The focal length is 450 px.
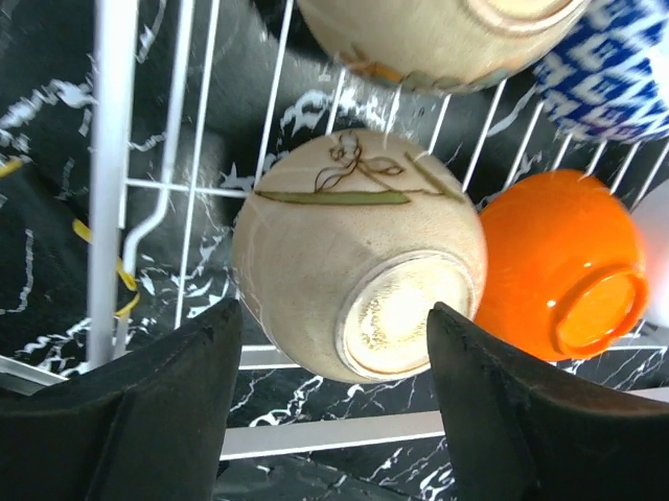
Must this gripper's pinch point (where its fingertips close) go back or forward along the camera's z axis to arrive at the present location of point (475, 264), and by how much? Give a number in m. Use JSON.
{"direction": "forward", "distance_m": 0.021}

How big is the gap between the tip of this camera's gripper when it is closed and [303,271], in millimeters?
18

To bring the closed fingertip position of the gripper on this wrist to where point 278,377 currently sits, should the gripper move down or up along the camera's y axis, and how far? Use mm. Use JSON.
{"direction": "down", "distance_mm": 70}

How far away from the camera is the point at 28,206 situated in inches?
8.38

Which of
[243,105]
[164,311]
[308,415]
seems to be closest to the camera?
[243,105]

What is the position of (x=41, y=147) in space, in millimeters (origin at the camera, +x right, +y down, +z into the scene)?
(-133, -47, 205)

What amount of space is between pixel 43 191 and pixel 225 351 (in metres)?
0.144

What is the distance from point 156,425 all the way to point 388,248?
0.303ft

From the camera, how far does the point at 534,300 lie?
0.722 ft

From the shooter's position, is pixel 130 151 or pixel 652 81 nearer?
pixel 652 81

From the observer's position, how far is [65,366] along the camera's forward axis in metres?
0.261

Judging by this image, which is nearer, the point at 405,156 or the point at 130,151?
the point at 405,156

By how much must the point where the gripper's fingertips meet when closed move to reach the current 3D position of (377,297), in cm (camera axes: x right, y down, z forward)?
(1.5, -0.3, 0.3)

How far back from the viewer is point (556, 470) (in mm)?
61

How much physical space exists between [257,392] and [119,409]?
0.851 ft

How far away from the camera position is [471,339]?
4.14 inches

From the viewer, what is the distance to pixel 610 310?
0.224 m

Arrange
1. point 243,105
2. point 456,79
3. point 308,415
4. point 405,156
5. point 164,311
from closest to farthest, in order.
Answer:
1. point 456,79
2. point 405,156
3. point 243,105
4. point 164,311
5. point 308,415

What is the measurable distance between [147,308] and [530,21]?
0.233 m

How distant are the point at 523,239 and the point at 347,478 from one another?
28.2 centimetres

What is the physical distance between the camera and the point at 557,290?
216mm

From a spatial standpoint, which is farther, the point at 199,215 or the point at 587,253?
the point at 199,215

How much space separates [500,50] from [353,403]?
281mm

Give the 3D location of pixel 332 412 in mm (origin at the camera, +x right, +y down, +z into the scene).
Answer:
(-1, 126, 350)

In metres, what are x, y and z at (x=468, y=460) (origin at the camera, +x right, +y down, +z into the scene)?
(0.031, 0.048, 0.102)

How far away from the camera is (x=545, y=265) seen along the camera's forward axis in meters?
0.217

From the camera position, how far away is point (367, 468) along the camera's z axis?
1.299ft
